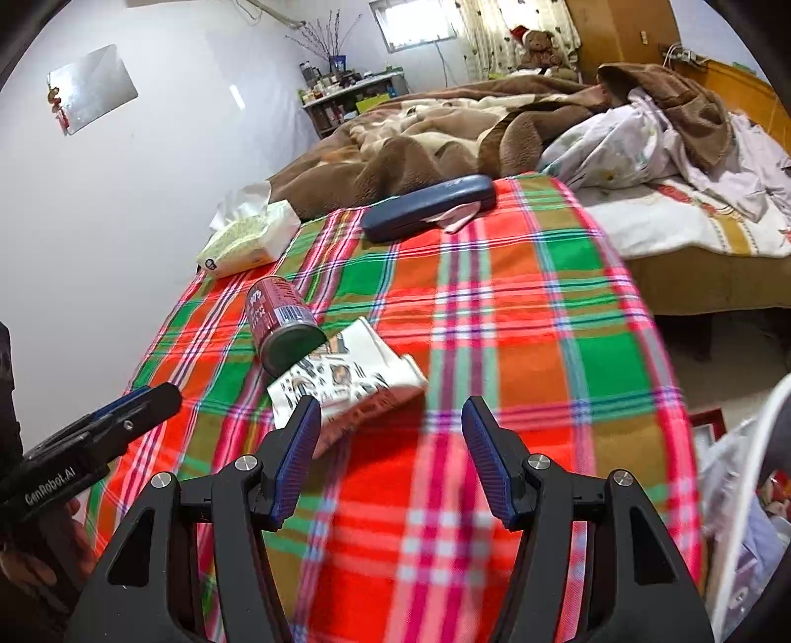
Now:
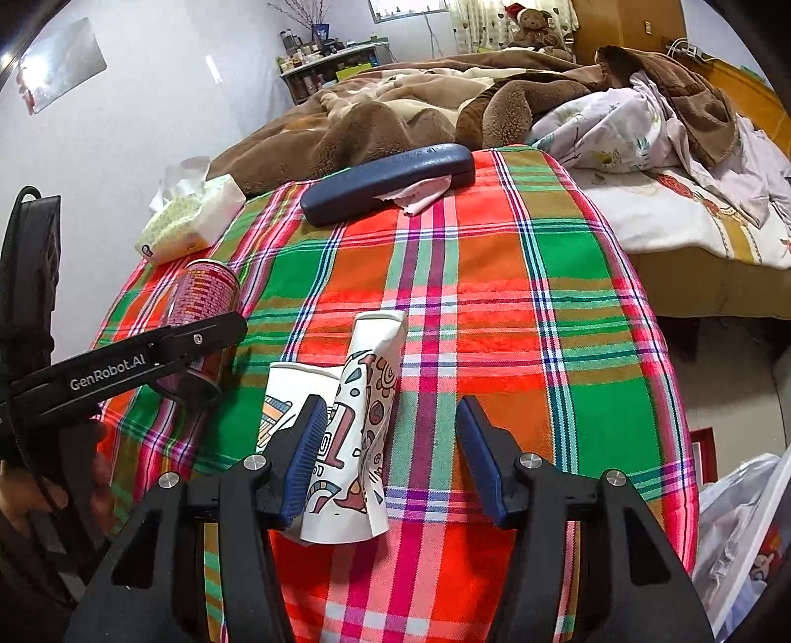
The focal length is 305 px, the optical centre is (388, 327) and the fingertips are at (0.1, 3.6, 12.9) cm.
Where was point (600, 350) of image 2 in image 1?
[598, 316]
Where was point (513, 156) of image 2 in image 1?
[527, 182]
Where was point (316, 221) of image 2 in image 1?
[374, 239]
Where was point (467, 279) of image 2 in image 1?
[498, 275]
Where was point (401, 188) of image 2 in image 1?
[441, 212]
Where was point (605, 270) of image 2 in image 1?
[599, 263]
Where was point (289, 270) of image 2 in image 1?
[358, 275]
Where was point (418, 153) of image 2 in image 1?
[452, 184]
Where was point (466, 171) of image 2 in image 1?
[490, 197]
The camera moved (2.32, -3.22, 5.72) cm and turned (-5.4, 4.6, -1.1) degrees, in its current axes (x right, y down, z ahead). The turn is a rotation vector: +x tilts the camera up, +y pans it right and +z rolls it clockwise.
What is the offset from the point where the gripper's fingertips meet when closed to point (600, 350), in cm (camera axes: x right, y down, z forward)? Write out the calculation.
Match in image 1: (598, 316)
Lens distortion: too large to triangulate
Estimated depth ≈ 12.0 cm
Right of the camera ≈ 10.2 cm
Down from the camera ≈ 1.1 cm
From the fingertips = (right, down, depth) − fingertips = (10.2, 1.1, 12.0) − (0.1, 3.6, 12.9) = (10.1, -2.5, -0.9) cm
If I closed now, would that point be between the fingertips? no
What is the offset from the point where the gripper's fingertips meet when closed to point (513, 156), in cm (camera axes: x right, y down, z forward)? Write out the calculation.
Match in image 1: (527, 182)
Lens distortion: too large to triangulate
Estimated depth ≈ 23.7 cm
Right of the camera ≈ 11.8 cm
Down from the camera ≈ -16.1 cm
From the fingertips = (right, down, depth) − fingertips = (11.8, -16.1, 23.7) − (0.1, 3.6, 12.9) = (11.7, -19.7, 10.8) cm
If I closed now, would that point be between the fingertips? no
